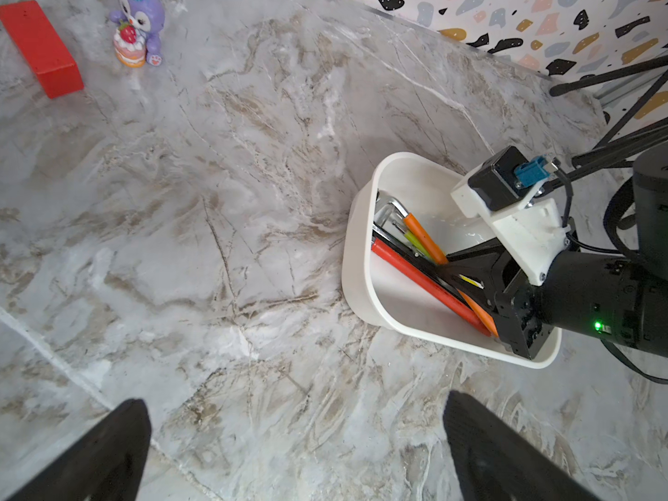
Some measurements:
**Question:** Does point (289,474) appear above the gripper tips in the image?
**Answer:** No.

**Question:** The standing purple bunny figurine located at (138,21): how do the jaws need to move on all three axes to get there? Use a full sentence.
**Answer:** My fingers reach the standing purple bunny figurine located at (138,21) once I move 13.3 cm to the left, 12.2 cm up and 24.4 cm forward.

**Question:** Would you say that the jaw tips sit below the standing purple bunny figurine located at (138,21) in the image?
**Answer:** Yes.

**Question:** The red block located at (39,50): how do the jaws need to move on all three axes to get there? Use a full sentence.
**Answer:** My fingers reach the red block located at (39,50) once I move 19.4 cm to the left, 10.1 cm up and 20.5 cm forward.

